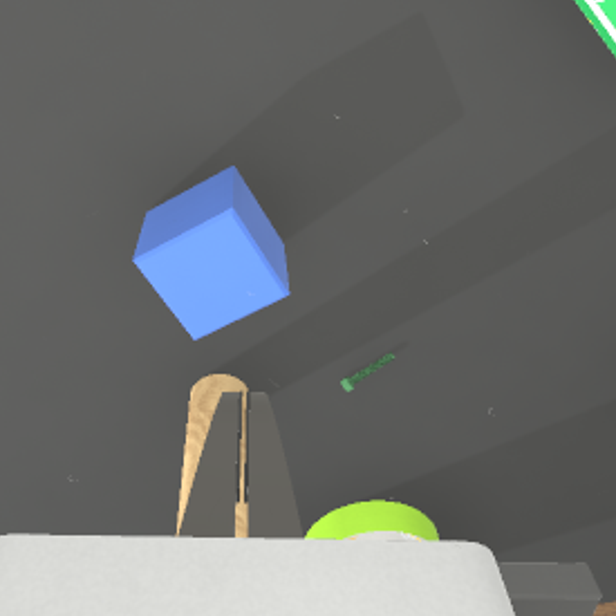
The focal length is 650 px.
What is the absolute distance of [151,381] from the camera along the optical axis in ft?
0.811

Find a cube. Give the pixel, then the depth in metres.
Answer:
(213, 254), 0.180 metres

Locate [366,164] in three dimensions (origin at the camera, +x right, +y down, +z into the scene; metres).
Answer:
(0.018, -0.046, 0.204)

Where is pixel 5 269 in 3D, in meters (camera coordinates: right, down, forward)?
(-0.104, -0.013, 0.214)

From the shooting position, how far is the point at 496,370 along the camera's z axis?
0.258 meters

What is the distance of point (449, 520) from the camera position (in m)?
0.306

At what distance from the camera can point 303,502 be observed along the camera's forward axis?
0.959 ft

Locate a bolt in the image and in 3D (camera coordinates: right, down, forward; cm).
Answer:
(366, 372), at (2.1, 2.3, 24.9)

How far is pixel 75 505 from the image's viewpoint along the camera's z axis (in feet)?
0.925

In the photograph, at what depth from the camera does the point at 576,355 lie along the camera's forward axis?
0.257 metres

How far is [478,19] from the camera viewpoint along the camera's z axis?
18.2 centimetres

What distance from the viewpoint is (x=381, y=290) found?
232 millimetres
